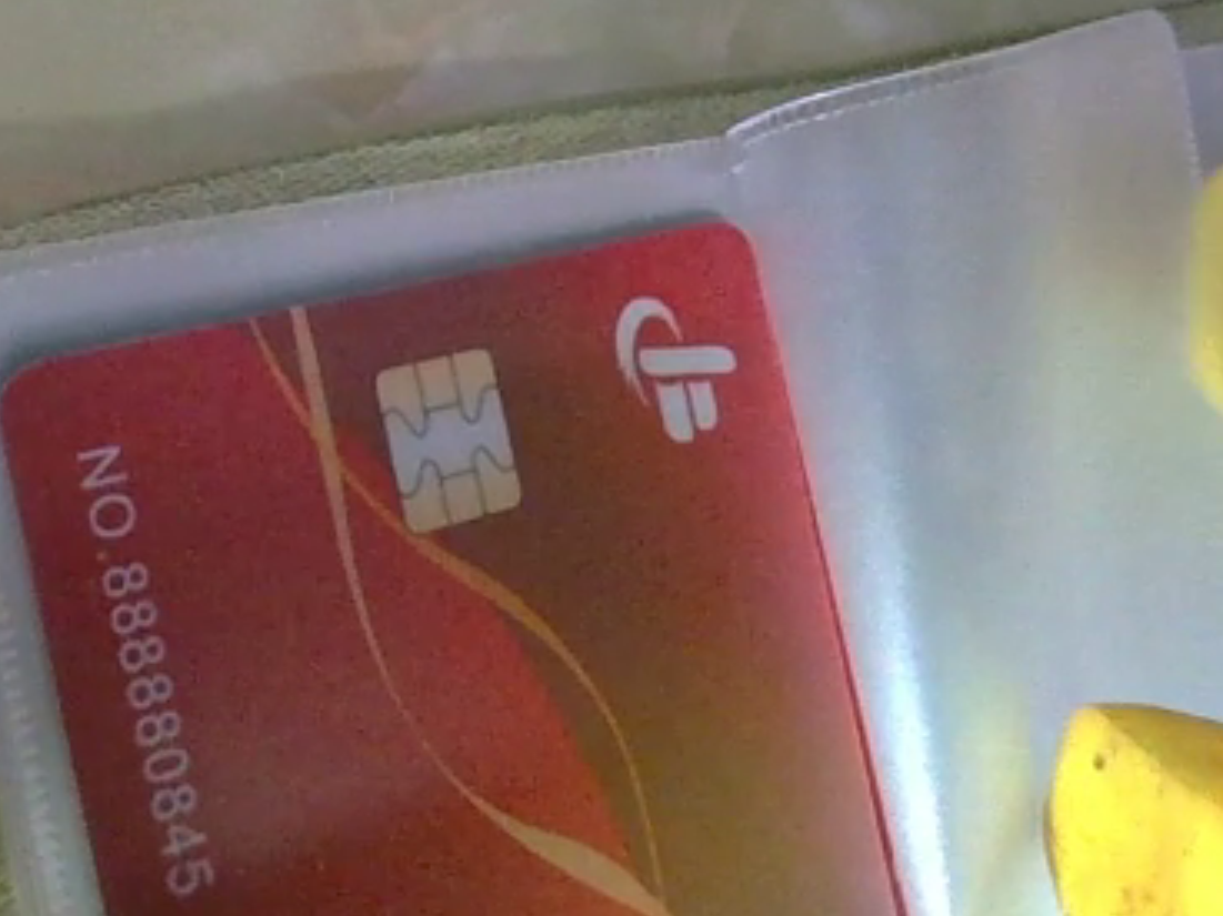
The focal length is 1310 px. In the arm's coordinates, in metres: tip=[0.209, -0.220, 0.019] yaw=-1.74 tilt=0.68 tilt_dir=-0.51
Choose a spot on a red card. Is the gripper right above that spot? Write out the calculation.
Red card: at (438, 717)
Where the gripper would land: (484, 691)
Error right in the picture ≈ -0.005 m
Error up in the picture ≈ 0.000 m
Picture right, in the arm's axes = (cos(yaw), sin(yaw)) = (cos(-1.74), sin(-1.74)) = (-0.168, -0.986)
Picture up, in the arm's axes = (-sin(yaw), cos(yaw)) = (0.986, -0.168)
Move = error right · picture right + error up · picture up = -0.005 · (-0.168, -0.986) + 0.000 · (0.986, -0.168) = (0.001, 0.005) m
New position = tip + move = (0.209, -0.220) + (0.001, 0.005) = (0.210, -0.215) m
Distance to move = √(0.001² + 0.005²) = 0.005 m
Lined up (within 0.02 m)? 0.005 < 0.02, so yes
